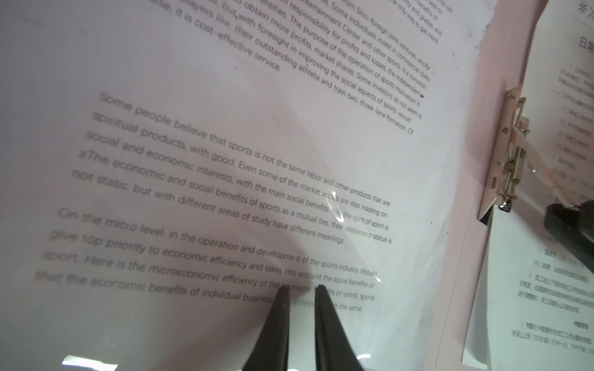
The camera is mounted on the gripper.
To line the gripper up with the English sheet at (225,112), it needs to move 3.1 cm left.
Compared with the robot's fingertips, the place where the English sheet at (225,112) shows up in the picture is higher.
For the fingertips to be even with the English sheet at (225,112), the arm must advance 3.3 cm.
